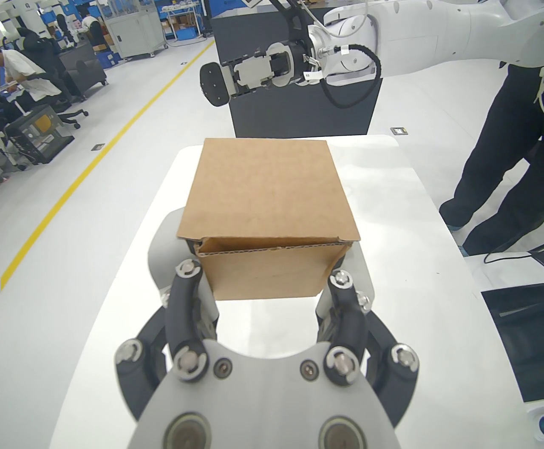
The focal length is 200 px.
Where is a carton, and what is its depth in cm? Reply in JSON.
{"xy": [262, 191], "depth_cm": 10.7}
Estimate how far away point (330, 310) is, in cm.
8.8
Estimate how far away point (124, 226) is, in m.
1.335
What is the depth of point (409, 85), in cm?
231.5
